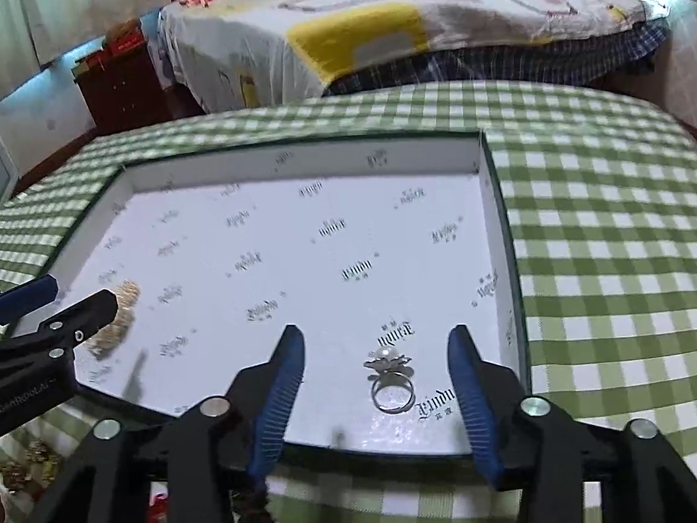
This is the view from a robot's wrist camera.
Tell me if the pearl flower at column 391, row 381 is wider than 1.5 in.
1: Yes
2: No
2
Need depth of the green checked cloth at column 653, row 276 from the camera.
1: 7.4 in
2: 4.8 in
1
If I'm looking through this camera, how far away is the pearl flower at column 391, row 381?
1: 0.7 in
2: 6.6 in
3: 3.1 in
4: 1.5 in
2
